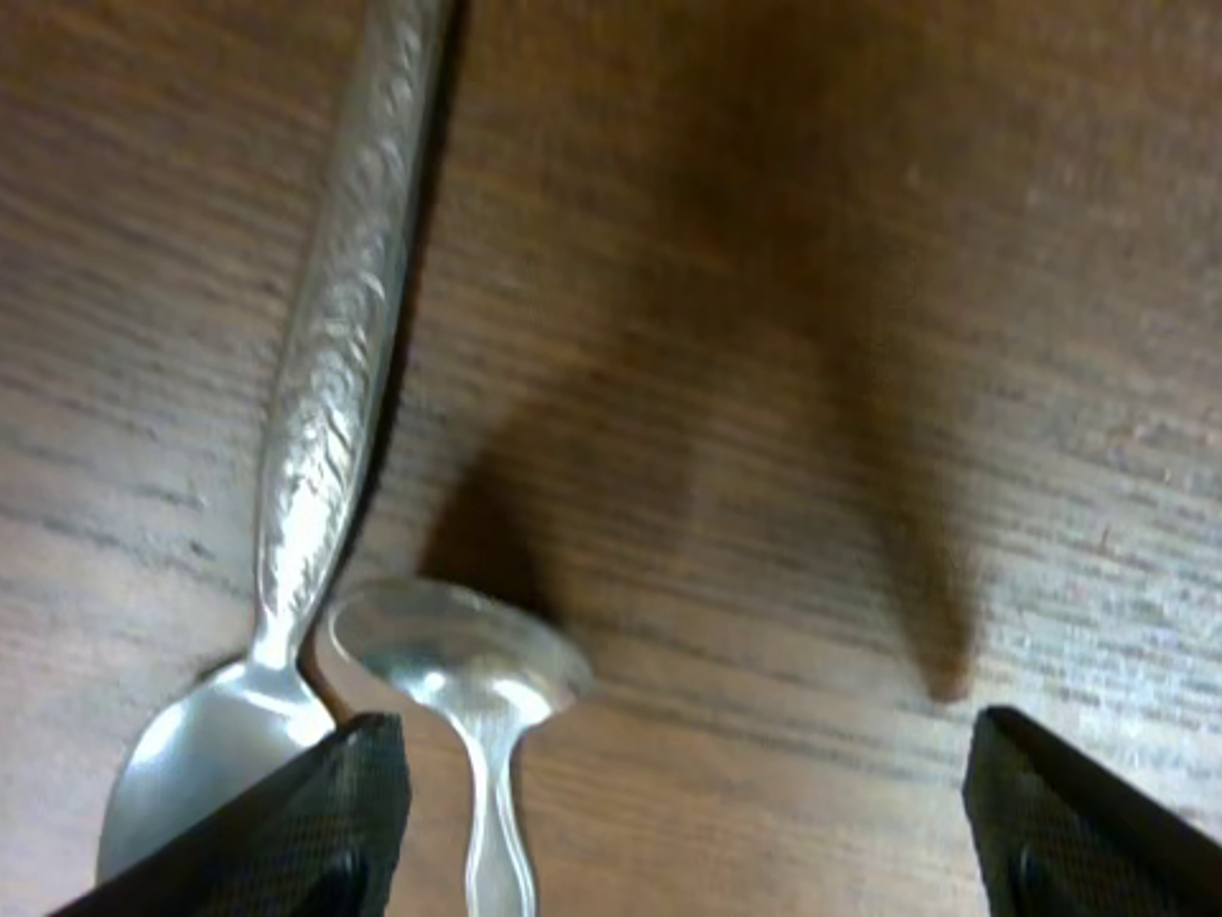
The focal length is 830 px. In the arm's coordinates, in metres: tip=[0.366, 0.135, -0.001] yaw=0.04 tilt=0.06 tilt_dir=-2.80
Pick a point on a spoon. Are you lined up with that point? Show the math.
Spoon: pixel (462, 650)
Going straight down, the gripper lands at: (690, 701)
Offset right in the picture: about -0.027 m
Offset up in the picture: about 0.010 m
Picture right, in the arm's axes = (cos(yaw), sin(yaw)) = (cos(0.04), sin(0.04)) = (0.999, 0.040)
Picture up, in the arm's axes = (-sin(yaw), cos(yaw)) = (-0.040, 0.999)
Move = offset right * picture right + offset up * picture up = -0.027 * (0.999, 0.040) + 0.010 * (-0.040, 0.999) = (-0.027, 0.009) m
Goal = tip + move = (0.366, 0.135) + (-0.027, 0.009) = (0.339, 0.144) m
Distance to move = sqrt((-0.027)^2 + 0.009^2) = 0.028 m
Lined up (within 0.02 m)? 0.028 >= 0.02, so no
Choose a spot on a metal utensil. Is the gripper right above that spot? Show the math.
Metal utensil: pixel (250, 717)
Going straight down, the gripper lands at: (690, 701)
Offset right in the picture: about -0.055 m
Offset up in the picture: about -0.002 m
Picture right, in the arm's axes = (cos(yaw), sin(yaw)) = (cos(0.04), sin(0.04)) = (0.999, 0.040)
Picture up, in the arm's axes = (-sin(yaw), cos(yaw)) = (-0.040, 0.999)
Move = offset right * picture right + offset up * picture up = -0.055 * (0.999, 0.040) + (-0.002) * (-0.040, 0.999) = (-0.055, -0.004) m
Goal = tip + move = (0.366, 0.135) + (-0.055, -0.004) = (0.311, 0.131) m
Distance to move = sqrt((-0.055)^2 + (-0.004)^2) = 0.055 m
Lined up (within 0.02 m)? 0.055 >= 0.02, so no
